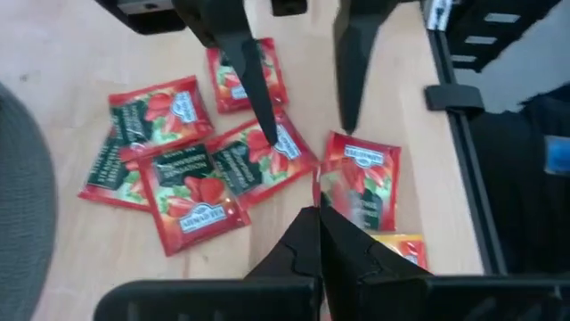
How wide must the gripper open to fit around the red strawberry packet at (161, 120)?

7.3 cm

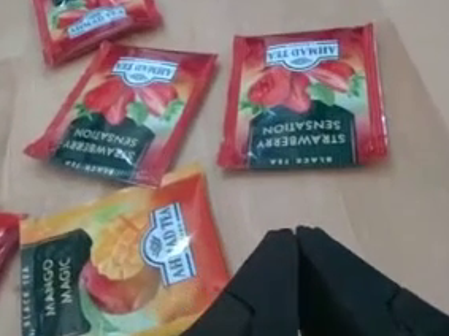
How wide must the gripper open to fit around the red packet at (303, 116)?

6.4 cm

